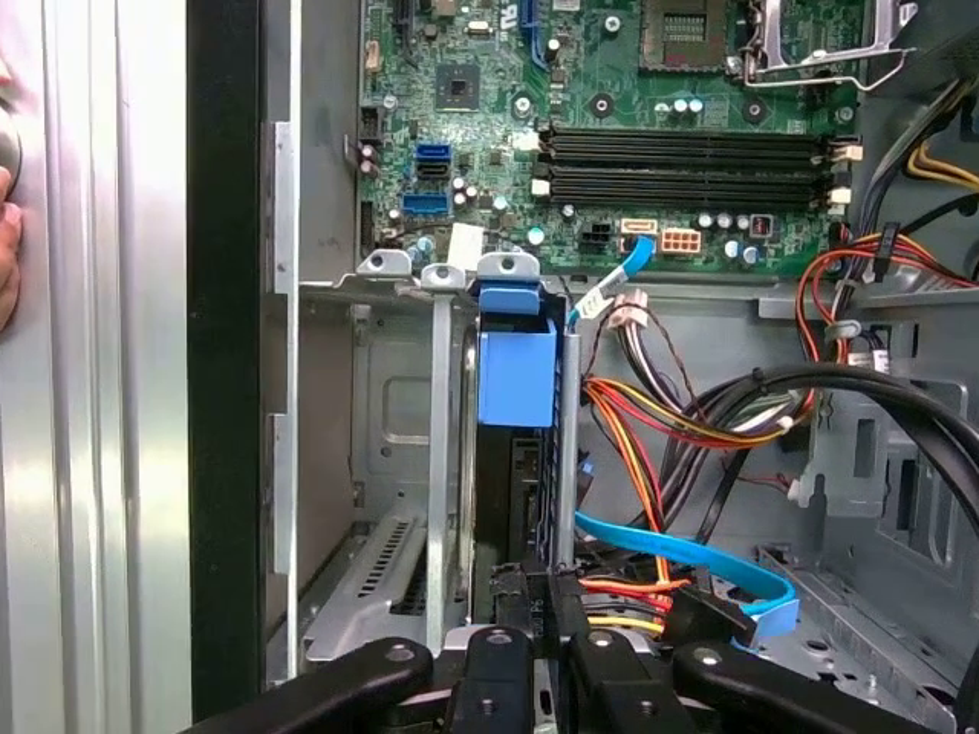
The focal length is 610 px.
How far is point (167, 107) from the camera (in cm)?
31.9
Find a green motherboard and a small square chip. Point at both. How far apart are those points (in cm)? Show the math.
Green motherboard: at (511, 115), depth: about 29.8 cm
Small square chip: at (456, 80), depth: about 29.5 cm
Offset in the image plane: about 3.2 cm
Depth offset = 29.8 - 29.5 = 0.3 cm
Distance = sqrt(offset in the image plane^2 + depth offset^2) = sqrt(3.2^2 + 0.3^2) = 3.2 cm
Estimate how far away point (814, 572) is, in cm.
30.7
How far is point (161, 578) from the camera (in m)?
0.340
